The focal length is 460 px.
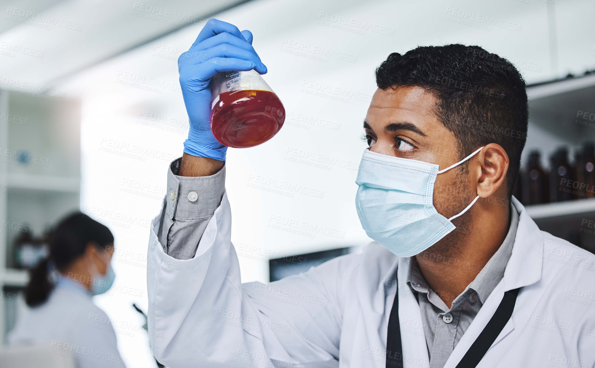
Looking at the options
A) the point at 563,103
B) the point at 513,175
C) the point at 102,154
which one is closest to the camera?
the point at 513,175

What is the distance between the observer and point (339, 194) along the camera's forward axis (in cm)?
338

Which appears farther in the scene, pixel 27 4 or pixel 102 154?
pixel 102 154

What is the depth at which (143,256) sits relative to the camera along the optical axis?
4125 mm

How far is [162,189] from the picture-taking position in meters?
4.12

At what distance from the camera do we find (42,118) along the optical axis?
3174 mm

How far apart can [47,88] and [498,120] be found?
4.11m

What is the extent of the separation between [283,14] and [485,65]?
1908 millimetres

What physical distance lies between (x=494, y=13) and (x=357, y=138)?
121 cm

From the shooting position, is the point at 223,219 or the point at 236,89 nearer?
the point at 236,89

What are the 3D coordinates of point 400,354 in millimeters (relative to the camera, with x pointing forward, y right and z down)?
(1183, 267, 441)

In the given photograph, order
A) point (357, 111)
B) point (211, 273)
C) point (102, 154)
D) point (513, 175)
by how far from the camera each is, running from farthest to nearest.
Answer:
point (102, 154) → point (357, 111) → point (513, 175) → point (211, 273)

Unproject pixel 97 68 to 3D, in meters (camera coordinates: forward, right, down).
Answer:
(3.82, -1.67, -0.96)

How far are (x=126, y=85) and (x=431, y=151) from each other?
3.41m

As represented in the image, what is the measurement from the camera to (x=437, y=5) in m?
2.68

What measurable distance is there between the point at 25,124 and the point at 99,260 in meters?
1.20

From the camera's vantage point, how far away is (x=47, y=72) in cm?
394

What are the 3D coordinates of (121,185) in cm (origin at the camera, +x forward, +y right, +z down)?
(410, -158, 1)

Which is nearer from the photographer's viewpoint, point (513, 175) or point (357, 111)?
point (513, 175)

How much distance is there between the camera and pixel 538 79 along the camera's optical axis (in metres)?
2.75

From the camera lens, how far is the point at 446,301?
131 centimetres

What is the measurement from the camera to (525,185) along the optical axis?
2.03 meters

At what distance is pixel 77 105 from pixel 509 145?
297 centimetres
